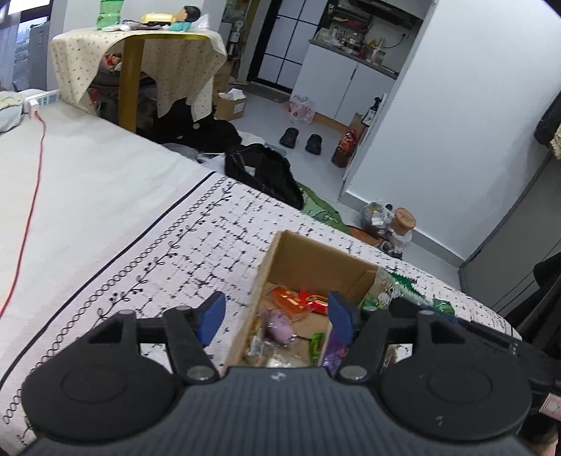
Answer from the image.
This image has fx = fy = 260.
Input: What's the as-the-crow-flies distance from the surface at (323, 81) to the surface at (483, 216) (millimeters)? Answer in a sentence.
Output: From the surface at (323, 81) to the surface at (483, 216) it is 1827 mm.
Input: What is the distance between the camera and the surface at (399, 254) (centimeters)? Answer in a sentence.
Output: The camera is separated from the surface at (399, 254) by 105.9 cm.
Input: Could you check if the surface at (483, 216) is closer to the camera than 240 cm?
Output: yes
